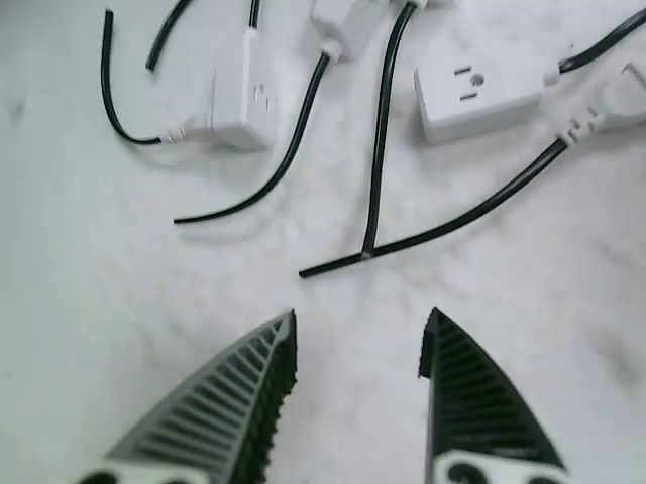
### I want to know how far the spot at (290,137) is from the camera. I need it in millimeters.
234 millimeters

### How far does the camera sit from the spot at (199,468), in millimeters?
77 millimeters

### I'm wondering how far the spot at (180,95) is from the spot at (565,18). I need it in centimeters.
20.0 centimeters

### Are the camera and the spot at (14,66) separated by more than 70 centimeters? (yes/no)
No

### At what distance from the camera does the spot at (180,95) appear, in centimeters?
26.6 centimeters

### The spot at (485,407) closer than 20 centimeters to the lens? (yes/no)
Yes

